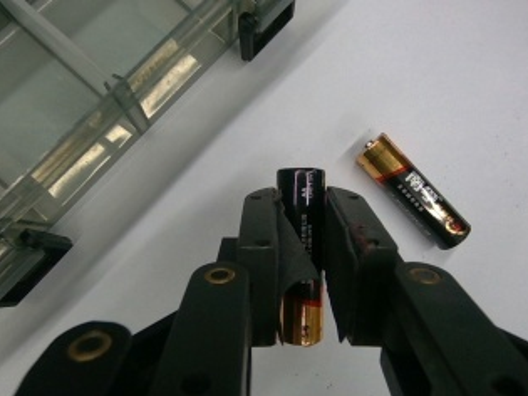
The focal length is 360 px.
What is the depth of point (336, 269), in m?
0.08
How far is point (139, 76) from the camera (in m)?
0.10
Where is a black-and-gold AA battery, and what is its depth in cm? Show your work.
Location: (384, 163)
Edges: (367, 143), (459, 243)
Apparent size = sqrt((459 - 367)^2 + (243 - 143)^2) = 136 px
Actual size ≈ 4.9 cm
Depth = focal length * actual size / apparent size = 360 * 4.9 / 136 = 13.0 cm
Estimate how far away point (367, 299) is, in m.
0.07
